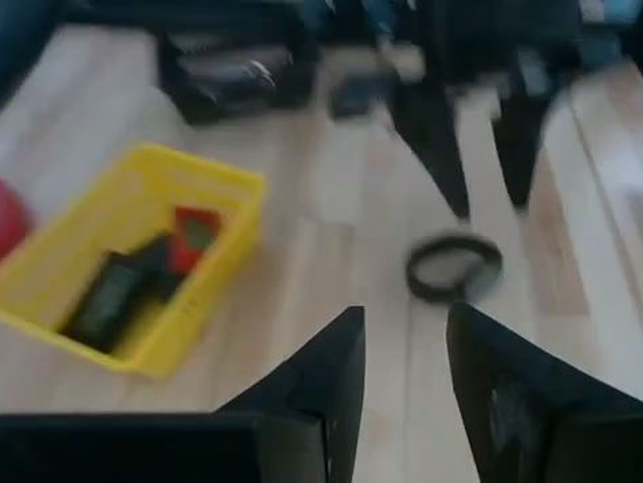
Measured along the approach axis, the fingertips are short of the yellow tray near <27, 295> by 14.7 centimetres.
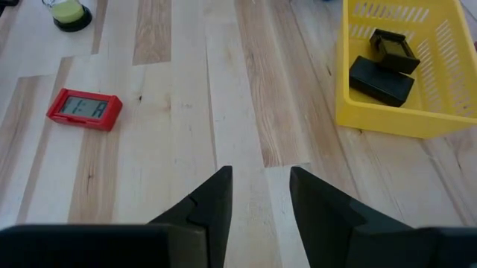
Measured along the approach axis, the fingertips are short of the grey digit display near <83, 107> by 14.7 centimetres.
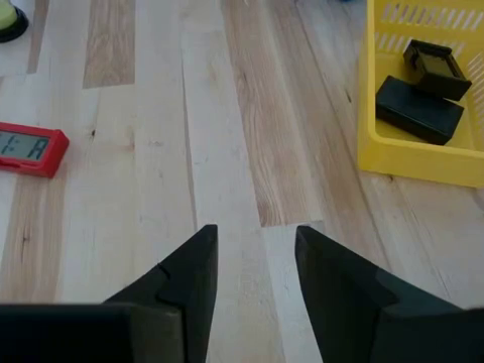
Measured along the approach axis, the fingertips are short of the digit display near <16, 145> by 14.7 centimetres.
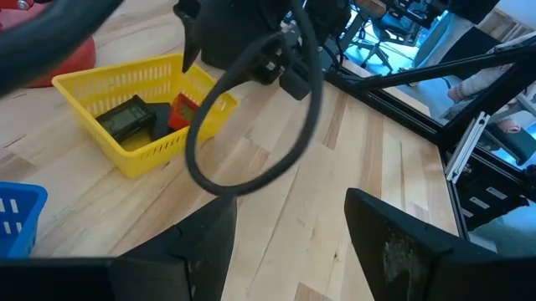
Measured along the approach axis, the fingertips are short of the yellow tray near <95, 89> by 19.2 centimetres.
